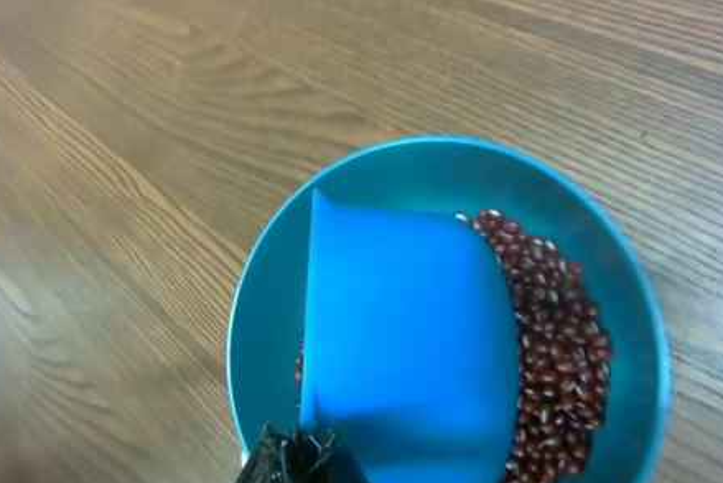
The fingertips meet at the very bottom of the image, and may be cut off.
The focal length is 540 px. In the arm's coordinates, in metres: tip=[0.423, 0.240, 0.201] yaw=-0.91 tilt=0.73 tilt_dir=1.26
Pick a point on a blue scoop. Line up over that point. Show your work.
Blue scoop: at (410, 350)
Going straight down, the gripper lands at: (497, 389)
Offset right in the image: about 0.013 m, ignoring height (the point only appears left of the landing spot because of the viewpoint)
Offset up in the image: about 0.020 m
Image right, in the arm's axes = (cos(yaw), sin(yaw)) = (cos(-0.91), sin(-0.91)) = (0.614, -0.790)
Image up, in the arm's axes = (-sin(yaw), cos(yaw)) = (0.790, 0.614)
Move = offset right * image right + offset up * image up = 0.013 * (0.614, -0.790) + 0.020 * (0.790, 0.614) = (0.024, 0.002) m
New position = tip + move = (0.423, 0.240) + (0.024, 0.002) = (0.447, 0.242) m
Distance to move = sqrt(0.024^2 + 0.002^2) = 0.024 m
Lined up before moving (within 0.02 m)? 0.024 >= 0.02, so no
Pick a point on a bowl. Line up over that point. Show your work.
Bowl: at (447, 175)
Going straight down, the gripper lands at: (497, 389)
Offset right in the image: about -0.004 m
Offset up in the image: about 0.093 m
Image right, in the arm's axes = (cos(yaw), sin(yaw)) = (cos(-0.91), sin(-0.91)) = (0.614, -0.790)
Image up, in the arm's axes = (-sin(yaw), cos(yaw)) = (0.790, 0.614)
Move = offset right * image right + offset up * image up = -0.004 * (0.614, -0.790) + 0.093 * (0.790, 0.614) = (0.071, 0.060) m
New position = tip + move = (0.423, 0.240) + (0.071, 0.060) = (0.494, 0.300) m
Distance to move = sqrt(0.071^2 + 0.060^2) = 0.093 m
Lined up before moving (within 0.02 m)? 0.093 >= 0.02, so no
